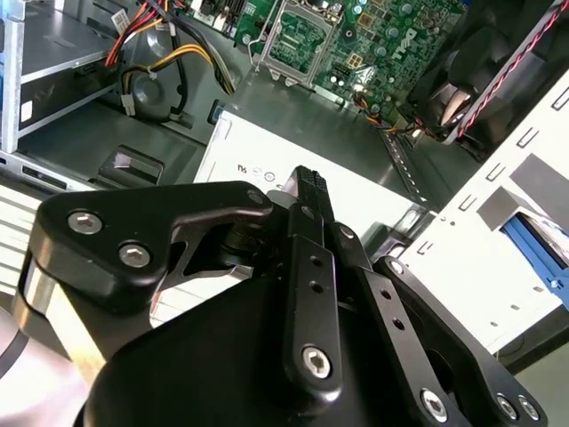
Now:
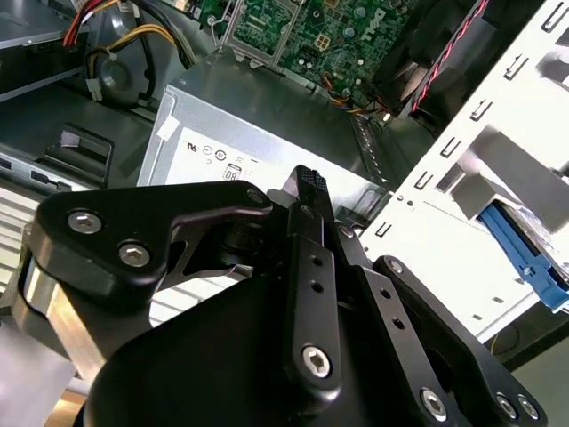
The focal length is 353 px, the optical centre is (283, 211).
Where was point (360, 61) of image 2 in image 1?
[391, 79]
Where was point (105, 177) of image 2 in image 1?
hidden
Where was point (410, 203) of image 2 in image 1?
[452, 223]
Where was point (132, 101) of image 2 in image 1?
[163, 116]
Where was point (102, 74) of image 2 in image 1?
[135, 89]
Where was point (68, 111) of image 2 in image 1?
[106, 127]
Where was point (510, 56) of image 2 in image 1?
[558, 89]
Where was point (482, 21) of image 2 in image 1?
[531, 55]
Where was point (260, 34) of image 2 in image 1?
[293, 52]
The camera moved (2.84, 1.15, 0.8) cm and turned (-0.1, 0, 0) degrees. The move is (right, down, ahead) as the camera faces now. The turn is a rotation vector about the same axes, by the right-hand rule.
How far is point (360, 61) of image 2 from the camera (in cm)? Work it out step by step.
In image 1: (391, 79)
Lens distortion: small
Corrected for the turn = (391, 79) rotated by (0.1, 0, 0) degrees = (391, 78)
Parallax in x = 391 − 360 = 31 px
Pixels from centre = 391 − 283 = 108 px
Depth = (focal length × move right − pixels from centre × move ahead) ÷ parallax = (353 × 2.84 − 108 × 0.8) ÷ 31 = (1002.52 − 86.4) ÷ 31 = 916.12 ÷ 31 = 29.6 cm
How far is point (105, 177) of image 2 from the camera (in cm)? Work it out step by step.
In image 1: hidden, so can't triangulate
Depth by eye ≈ 22.1 cm
